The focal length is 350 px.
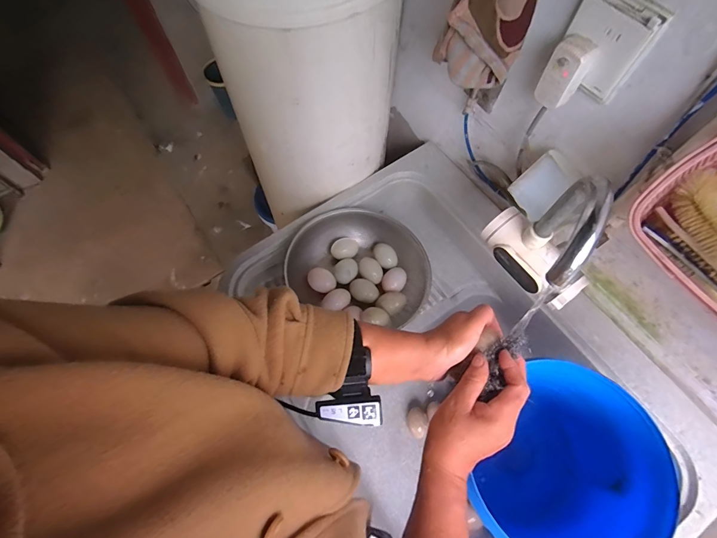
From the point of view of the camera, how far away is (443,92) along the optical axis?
27.55 inches

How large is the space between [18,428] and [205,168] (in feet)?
5.660

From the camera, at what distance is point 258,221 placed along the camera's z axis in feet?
5.187

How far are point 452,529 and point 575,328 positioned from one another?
43.9 cm

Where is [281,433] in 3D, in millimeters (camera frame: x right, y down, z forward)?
(-60, 128, 275)

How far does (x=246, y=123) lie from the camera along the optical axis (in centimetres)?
61.8

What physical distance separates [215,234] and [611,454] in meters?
1.495

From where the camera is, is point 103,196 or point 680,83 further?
point 103,196

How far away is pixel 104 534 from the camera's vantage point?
0.148 metres

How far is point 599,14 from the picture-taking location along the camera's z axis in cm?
40.8

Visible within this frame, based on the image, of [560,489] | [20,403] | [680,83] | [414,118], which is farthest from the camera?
[414,118]

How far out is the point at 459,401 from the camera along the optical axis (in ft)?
1.191

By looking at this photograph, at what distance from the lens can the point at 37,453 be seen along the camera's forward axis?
0.146 metres

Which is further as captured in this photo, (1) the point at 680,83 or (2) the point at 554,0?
(2) the point at 554,0

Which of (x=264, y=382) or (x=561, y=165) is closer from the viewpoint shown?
(x=264, y=382)

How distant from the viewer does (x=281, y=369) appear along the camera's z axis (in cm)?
34.7

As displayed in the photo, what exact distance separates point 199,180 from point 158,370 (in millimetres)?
1692

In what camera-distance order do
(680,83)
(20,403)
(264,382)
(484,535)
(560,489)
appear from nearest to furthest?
(20,403), (264,382), (680,83), (560,489), (484,535)

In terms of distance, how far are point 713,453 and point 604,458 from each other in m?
0.163

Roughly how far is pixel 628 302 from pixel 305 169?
23.86 inches

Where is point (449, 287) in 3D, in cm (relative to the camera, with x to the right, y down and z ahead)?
(19.8, 4.0, 77.3)

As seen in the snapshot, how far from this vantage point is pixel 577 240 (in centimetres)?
31.7

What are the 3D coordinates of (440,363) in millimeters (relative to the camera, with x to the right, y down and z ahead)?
(90, 104, 389)
